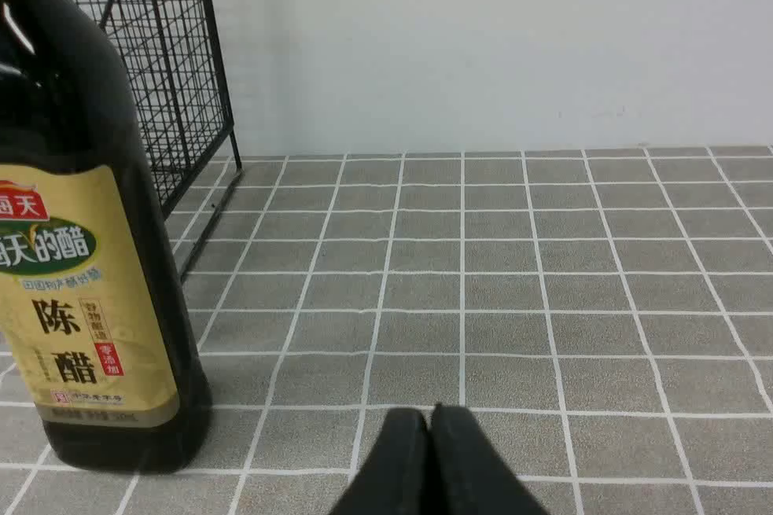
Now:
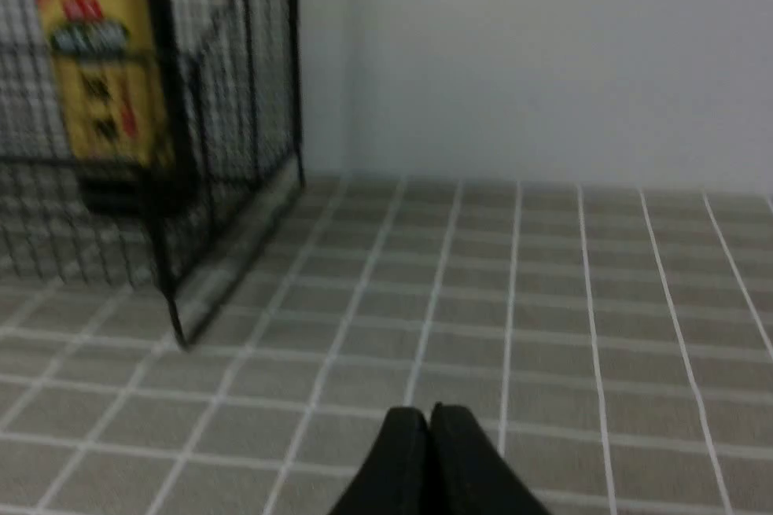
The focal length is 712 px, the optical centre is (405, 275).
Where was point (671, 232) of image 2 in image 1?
[616, 191]
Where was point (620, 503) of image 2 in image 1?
[583, 482]
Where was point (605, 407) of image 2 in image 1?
[562, 378]
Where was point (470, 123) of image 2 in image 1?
[408, 95]
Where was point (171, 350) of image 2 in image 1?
hidden
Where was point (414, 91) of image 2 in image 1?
[348, 66]
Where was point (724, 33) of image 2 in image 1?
out of view
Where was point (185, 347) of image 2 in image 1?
hidden
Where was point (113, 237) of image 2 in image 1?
hidden
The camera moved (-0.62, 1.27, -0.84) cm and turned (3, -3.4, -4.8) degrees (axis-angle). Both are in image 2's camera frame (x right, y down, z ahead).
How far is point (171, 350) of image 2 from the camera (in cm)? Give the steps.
Match in image 1: hidden, so can't triangulate
Depth by eye ≈ 43.0 cm
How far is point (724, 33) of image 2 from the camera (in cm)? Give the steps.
Match in image 1: out of view, so can't triangulate
Depth by eye ≈ 51.0 cm
